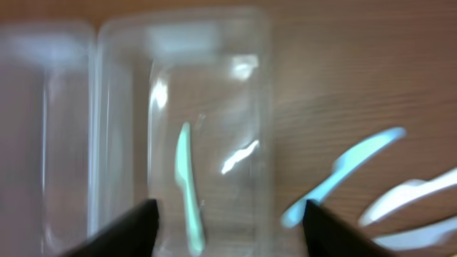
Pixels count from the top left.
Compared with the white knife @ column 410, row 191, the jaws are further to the left in the image.
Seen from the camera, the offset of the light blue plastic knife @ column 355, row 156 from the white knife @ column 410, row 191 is 61 millimeters to the left, 43 millimeters up and 15 millimeters forward.
